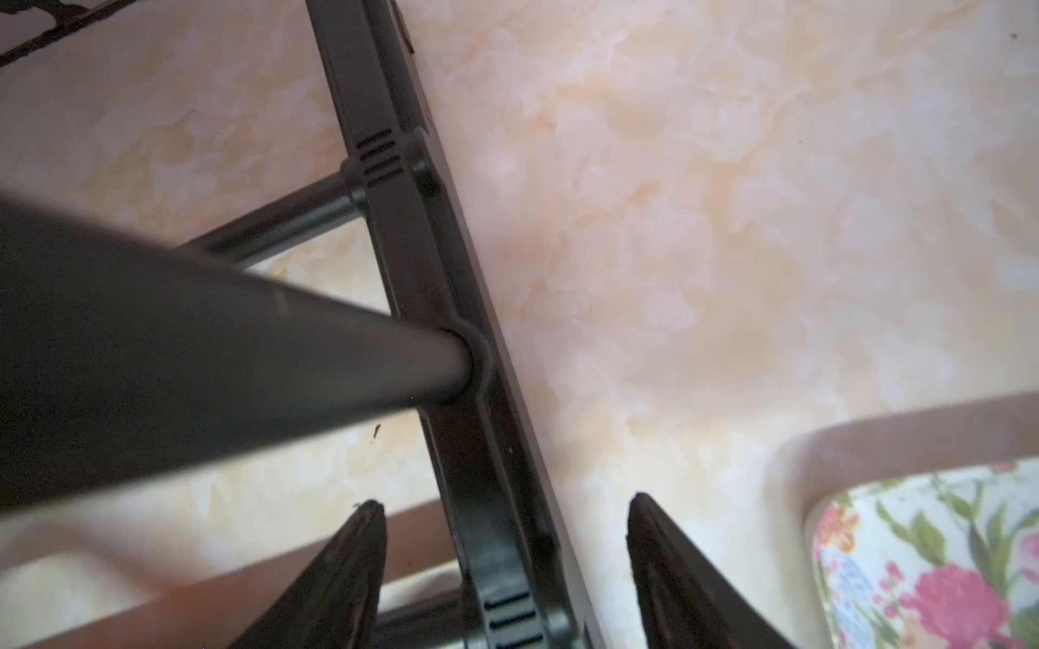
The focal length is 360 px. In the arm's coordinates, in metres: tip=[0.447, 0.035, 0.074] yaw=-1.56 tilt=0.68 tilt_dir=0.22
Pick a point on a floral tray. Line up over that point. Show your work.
Floral tray: at (925, 546)
Where the gripper would land: (521, 493)
Gap right in the picture ≈ 0.139 m
Gap up in the picture ≈ -0.017 m
Picture right, in the arm's axes = (cos(yaw), sin(yaw)) = (cos(-1.56), sin(-1.56)) = (0.011, -1.000)
Picture up, in the arm's axes = (-sin(yaw), cos(yaw)) = (1.000, 0.011)
Move = gap right · picture right + gap up · picture up = 0.139 · (0.011, -1.000) + (-0.017) · (1.000, 0.011) = (-0.015, -0.139) m
Goal = tip + move = (0.447, 0.035) + (-0.015, -0.139) = (0.432, -0.104) m
Length of the move = √((-0.015)² + (-0.139)²) = 0.140 m
Already lined up (within 0.02 m)? 0.140 ≥ 0.02, so no
